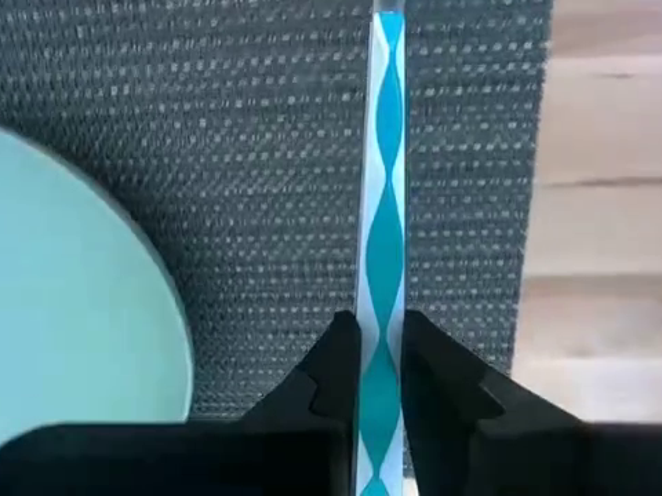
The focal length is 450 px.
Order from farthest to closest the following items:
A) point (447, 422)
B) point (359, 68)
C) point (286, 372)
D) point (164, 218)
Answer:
point (286, 372) → point (164, 218) → point (359, 68) → point (447, 422)

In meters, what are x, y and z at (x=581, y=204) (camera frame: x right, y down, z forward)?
(0.104, -0.018, 0.185)

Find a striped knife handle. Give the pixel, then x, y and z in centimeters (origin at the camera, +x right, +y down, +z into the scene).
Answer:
(384, 207), at (1.2, -0.9, 10.0)

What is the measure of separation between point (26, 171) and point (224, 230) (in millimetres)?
83

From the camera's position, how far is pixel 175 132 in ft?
0.603

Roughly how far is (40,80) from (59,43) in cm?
1.8

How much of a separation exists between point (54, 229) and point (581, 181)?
22.5 centimetres

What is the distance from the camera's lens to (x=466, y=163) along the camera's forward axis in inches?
7.01

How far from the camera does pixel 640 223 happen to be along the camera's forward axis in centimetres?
18.7

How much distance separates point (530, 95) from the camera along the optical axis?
0.547ft

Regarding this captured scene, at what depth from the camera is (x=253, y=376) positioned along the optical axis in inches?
8.99

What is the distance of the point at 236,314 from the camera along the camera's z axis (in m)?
0.215

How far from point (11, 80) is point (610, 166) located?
245 mm

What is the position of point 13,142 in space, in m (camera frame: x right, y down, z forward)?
(-0.120, -0.040, 0.167)

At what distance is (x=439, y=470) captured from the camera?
0.228ft

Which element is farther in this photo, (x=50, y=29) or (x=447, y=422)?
(x=50, y=29)

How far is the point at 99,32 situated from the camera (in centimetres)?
17.1

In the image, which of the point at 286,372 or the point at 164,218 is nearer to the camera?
the point at 164,218
